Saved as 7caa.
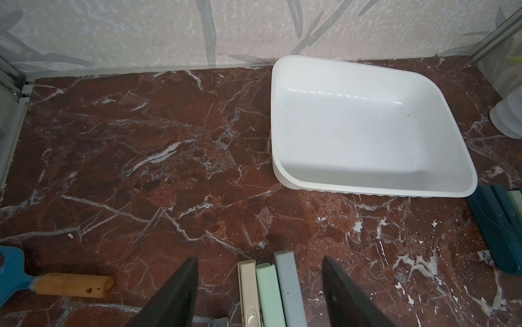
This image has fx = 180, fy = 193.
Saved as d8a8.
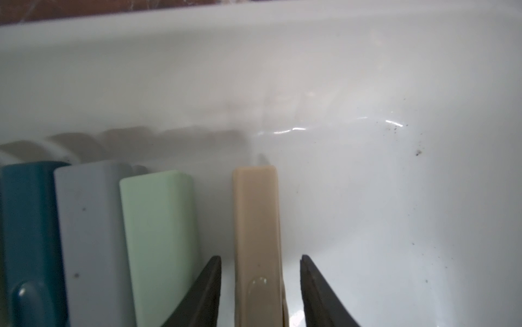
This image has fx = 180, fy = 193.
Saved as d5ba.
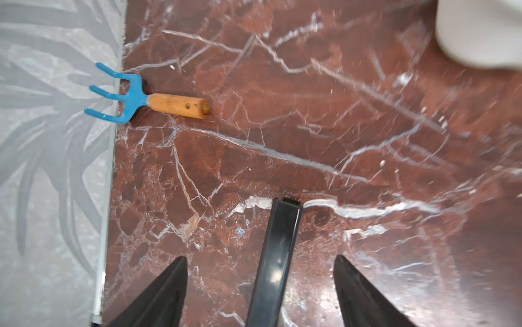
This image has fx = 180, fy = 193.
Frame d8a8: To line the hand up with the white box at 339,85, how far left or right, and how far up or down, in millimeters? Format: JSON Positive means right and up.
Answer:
{"right_mm": 50, "up_mm": 77}
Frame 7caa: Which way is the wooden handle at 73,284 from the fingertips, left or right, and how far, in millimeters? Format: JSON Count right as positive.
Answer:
{"right_mm": -231}
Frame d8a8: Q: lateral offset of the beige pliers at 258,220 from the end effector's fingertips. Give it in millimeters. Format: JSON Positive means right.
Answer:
{"right_mm": -1}
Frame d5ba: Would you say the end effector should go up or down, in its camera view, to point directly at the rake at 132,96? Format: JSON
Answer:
{"answer": "up"}
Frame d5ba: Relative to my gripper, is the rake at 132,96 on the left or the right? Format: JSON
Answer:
{"answer": "left"}
